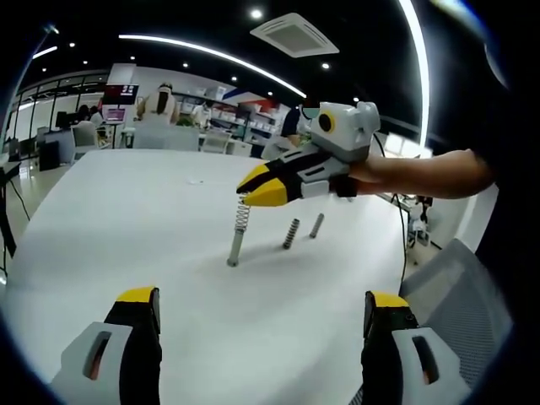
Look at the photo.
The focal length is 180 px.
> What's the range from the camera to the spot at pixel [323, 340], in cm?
15.5 cm
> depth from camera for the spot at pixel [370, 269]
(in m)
0.317 m
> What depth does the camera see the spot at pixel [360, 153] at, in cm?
19.3 cm
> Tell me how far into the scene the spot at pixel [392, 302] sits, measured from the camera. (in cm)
7.5 cm
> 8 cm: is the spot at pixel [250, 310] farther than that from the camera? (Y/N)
Y
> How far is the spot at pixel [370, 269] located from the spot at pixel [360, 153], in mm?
254 mm
